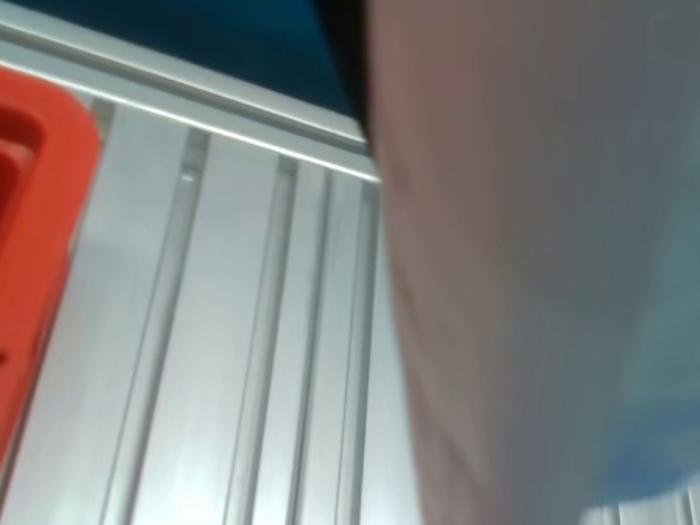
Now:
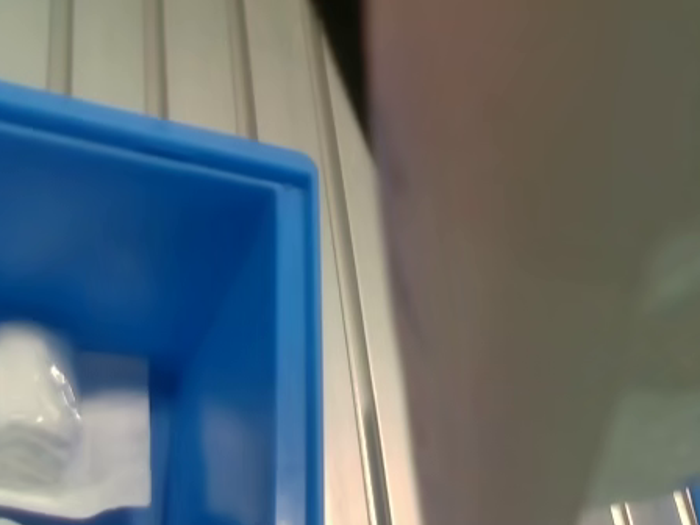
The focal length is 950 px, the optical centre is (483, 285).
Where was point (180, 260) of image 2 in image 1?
out of view
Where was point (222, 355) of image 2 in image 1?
out of view
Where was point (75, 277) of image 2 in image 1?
out of view
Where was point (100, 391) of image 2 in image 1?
out of view
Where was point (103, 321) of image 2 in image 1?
out of view
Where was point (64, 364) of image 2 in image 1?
out of view
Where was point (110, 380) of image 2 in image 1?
out of view
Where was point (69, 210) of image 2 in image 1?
out of view
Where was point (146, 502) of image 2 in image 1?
out of view
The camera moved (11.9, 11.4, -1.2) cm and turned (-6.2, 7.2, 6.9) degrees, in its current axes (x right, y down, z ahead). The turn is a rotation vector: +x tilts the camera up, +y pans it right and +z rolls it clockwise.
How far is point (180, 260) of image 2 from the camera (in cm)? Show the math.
In image 1: out of view, so can't triangulate
Depth ≈ 29.8 cm
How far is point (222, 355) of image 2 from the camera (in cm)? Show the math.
In image 1: out of view, so can't triangulate
Depth ≈ 30.3 cm
